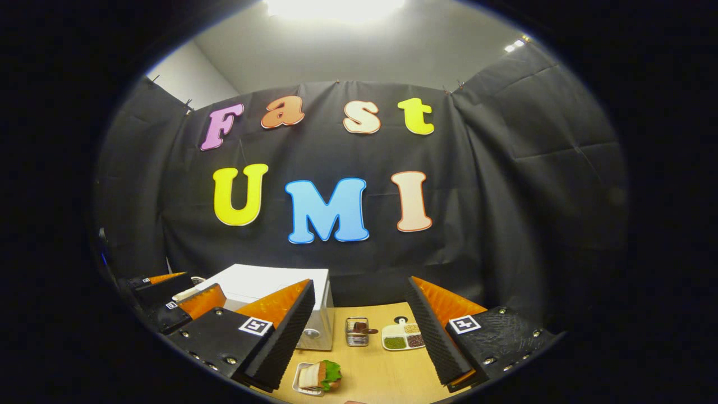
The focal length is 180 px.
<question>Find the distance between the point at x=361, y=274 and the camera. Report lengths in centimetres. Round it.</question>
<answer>Roughly 74 centimetres.</answer>
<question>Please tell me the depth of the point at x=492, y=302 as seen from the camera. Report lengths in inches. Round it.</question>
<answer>Roughly 22 inches.</answer>
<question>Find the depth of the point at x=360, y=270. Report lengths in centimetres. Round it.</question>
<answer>Roughly 74 centimetres.</answer>
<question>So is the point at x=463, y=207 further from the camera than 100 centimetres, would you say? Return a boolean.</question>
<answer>False</answer>
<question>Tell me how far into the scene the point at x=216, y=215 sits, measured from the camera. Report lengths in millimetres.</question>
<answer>Roughly 639 millimetres.</answer>
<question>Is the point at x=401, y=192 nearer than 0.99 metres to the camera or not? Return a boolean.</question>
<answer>True</answer>
